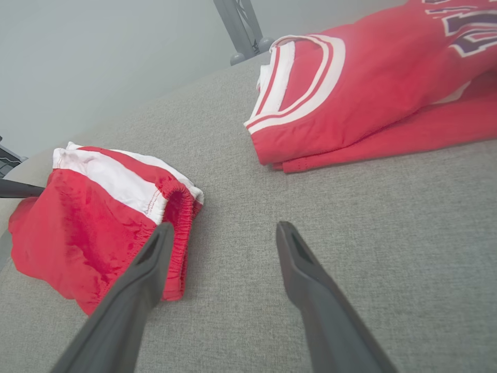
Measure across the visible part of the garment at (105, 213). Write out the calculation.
Actual span ≈ 14.5 cm
Endpoints: (84, 312), (119, 150)
Span in the image = √((119 - 84)² + (312 - 150)²) = 166 px
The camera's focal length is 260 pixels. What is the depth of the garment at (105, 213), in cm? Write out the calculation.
Distance = focal length × actual span / span in the image = 260 × 14.5 / 166 = 22.7 cm
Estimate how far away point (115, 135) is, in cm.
39.5
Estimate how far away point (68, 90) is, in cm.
73.8
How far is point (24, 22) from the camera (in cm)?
58.2
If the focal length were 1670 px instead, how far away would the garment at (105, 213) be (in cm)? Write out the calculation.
Distance = focal length × actual span / span in the image = 1670 × 14.5 / 166 = 145.9 cm
